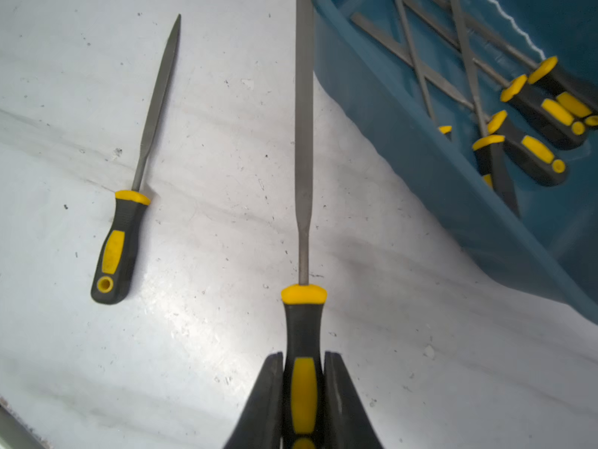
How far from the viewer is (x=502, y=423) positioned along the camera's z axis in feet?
0.527

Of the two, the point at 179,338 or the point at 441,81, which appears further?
the point at 441,81

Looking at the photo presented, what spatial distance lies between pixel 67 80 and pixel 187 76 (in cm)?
7.3

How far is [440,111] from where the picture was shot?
0.175 metres

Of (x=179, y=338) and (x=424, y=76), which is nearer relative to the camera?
(x=179, y=338)

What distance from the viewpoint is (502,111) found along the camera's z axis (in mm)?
165

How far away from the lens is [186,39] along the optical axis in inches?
6.64

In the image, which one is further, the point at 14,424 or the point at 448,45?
the point at 448,45

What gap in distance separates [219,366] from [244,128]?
0.458ft

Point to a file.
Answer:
(303, 233)

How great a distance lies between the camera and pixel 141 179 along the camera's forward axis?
15.9cm

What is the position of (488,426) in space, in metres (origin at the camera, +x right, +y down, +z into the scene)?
(0.124, 0.123, 0.160)

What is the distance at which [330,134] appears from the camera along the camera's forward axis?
169mm

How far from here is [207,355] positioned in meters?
0.153

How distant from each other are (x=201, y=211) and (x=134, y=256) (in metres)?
0.045

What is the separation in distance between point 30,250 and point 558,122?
34.5 centimetres

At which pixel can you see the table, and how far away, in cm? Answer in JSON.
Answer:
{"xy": [382, 311], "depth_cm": 16.2}

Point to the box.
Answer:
[400, 136]

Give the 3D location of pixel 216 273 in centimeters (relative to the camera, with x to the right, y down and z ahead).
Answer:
(-5.1, 2.8, 15.7)

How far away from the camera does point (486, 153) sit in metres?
0.165
